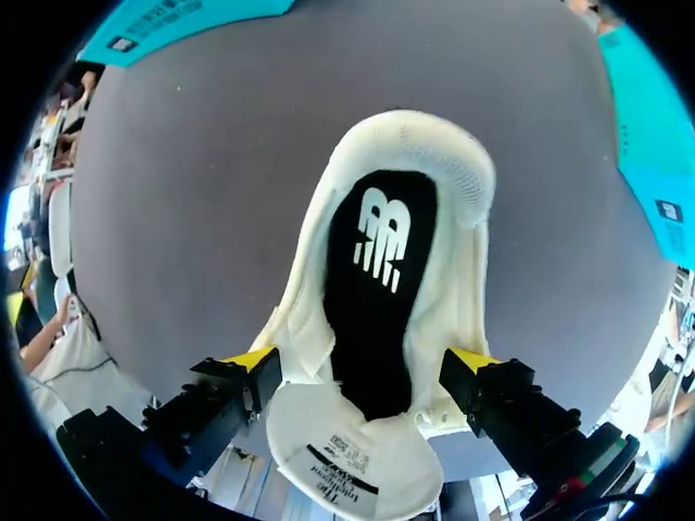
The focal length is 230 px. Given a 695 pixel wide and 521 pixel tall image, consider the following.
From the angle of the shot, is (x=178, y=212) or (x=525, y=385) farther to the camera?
(x=178, y=212)

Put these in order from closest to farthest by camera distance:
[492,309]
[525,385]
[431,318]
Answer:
1. [525,385]
2. [431,318]
3. [492,309]

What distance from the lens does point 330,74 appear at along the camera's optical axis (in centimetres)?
12.9

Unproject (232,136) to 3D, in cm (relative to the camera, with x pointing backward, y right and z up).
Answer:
(-14.6, -10.9, 11.0)

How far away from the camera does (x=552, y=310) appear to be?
18.0 cm

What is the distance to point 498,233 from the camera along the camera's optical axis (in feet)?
0.530

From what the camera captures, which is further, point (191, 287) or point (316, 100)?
point (191, 287)

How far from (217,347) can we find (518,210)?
32.9 cm

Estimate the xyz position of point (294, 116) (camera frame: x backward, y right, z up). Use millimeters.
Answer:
(-141, -52, 115)

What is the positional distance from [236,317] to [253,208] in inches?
4.19

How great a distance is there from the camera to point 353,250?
0.458 ft

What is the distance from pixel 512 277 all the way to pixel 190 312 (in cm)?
32.7

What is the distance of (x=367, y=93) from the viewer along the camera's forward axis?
13.4cm

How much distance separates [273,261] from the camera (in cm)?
17.6

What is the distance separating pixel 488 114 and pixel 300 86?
0.151 meters

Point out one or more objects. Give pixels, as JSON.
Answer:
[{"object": "tongue", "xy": [353, 456]}]

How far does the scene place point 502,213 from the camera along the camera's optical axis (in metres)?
0.156

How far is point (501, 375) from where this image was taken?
0.220ft
